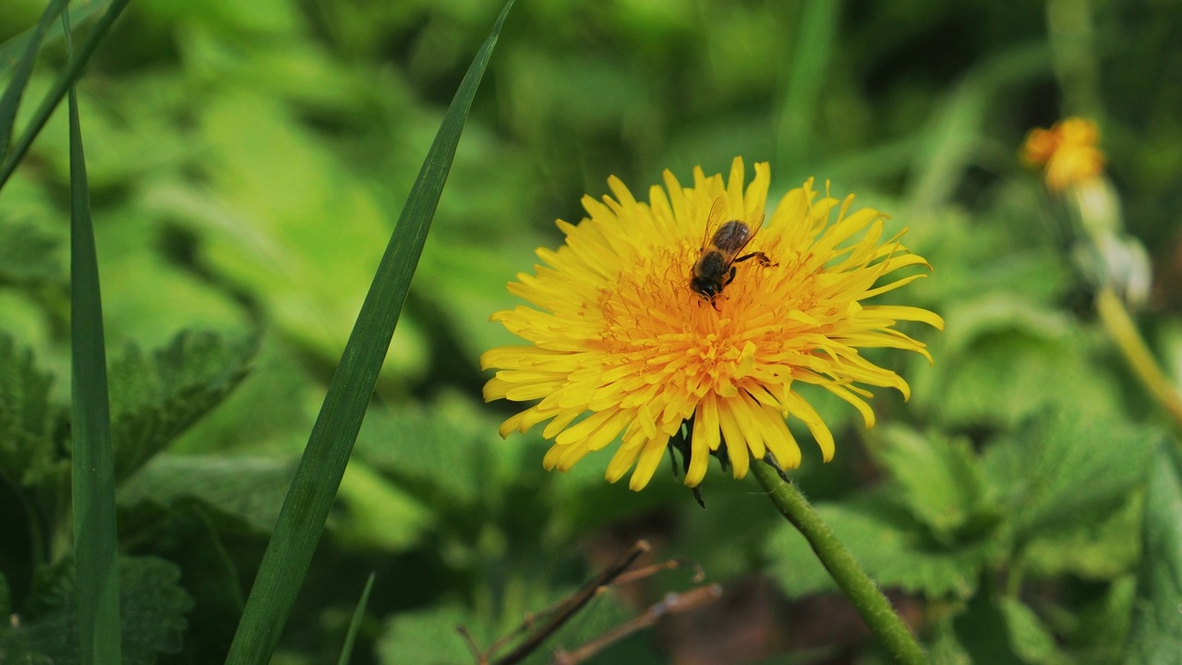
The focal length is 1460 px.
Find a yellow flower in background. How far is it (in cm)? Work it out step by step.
Position in the image: (694, 340)
Endpoints: (485, 368), (921, 276)
Span in the image = √((921 - 485)² + (368 - 276)²) = 446 px
Actual span ≈ 4.4 cm
Distance = focal length × actual span / span in the image = 1460 × 4.4 / 446 = 14.4 cm
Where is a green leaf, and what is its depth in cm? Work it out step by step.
Position in the image: (90, 423)
Endpoints: (66, 11), (104, 664)
Span in the image = √((104 - 66)² + (664 - 11)²) = 654 px
Actual span ≈ 6.3 cm
Distance = focal length × actual span / span in the image = 1460 × 6.3 / 654 = 14.1 cm
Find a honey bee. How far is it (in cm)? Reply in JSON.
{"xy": [722, 253], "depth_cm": 14.9}
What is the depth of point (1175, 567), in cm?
16.7
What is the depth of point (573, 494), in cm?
20.6
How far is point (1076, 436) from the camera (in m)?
0.193
